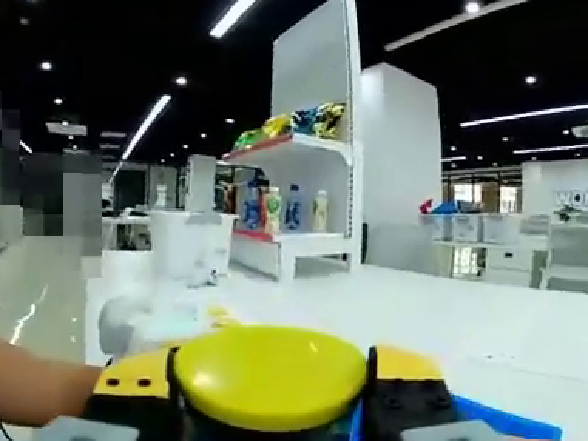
- the spot at pixel 209,236 observed depth (centimeters): 112.5
- the spot at pixel 476,387 depth value (centimeters): 38.1
- measured depth of the spot at pixel 392,179 (centimeters): 281.8
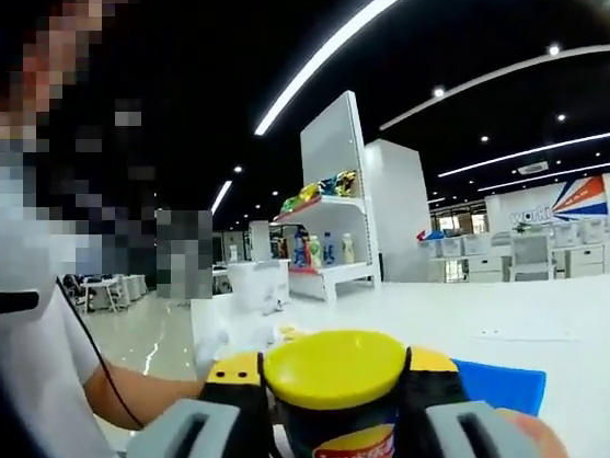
- the yellow lid at 332,354 observed depth (centimeters): 9.2
- the spot at pixel 393,402 depth value (centimeters): 7.0
- measured depth of the spot at pixel 257,367 (centimeters): 8.3
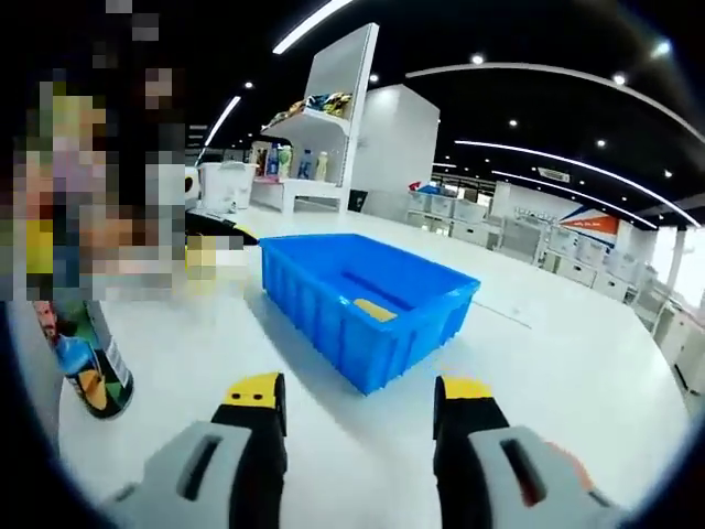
- the spot at pixel 397,215 observed depth (centimeters): 251.5
- the spot at pixel 556,263 depth value (centimeters): 162.0
- measured depth of the spot at pixel 478,236 (centimeters): 213.8
